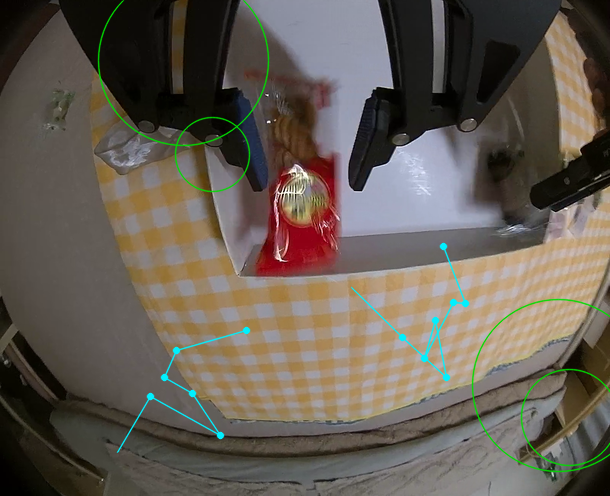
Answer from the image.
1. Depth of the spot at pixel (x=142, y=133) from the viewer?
14.3 centimeters
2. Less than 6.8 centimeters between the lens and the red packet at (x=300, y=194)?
No
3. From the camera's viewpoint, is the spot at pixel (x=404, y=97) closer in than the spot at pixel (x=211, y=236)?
Yes
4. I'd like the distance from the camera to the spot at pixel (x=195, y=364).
28.0 centimeters
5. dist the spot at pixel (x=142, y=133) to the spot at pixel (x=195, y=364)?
30.0 centimeters
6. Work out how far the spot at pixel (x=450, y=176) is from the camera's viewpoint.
18.4 centimeters
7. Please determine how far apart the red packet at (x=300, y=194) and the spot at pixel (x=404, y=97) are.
8.5 centimeters
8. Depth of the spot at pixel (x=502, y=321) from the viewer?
27.7 centimeters
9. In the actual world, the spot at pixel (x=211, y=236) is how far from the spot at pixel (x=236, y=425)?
47.4 centimeters
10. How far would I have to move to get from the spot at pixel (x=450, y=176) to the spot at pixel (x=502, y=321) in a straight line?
28.4 centimeters
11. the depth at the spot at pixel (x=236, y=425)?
40.5 centimeters
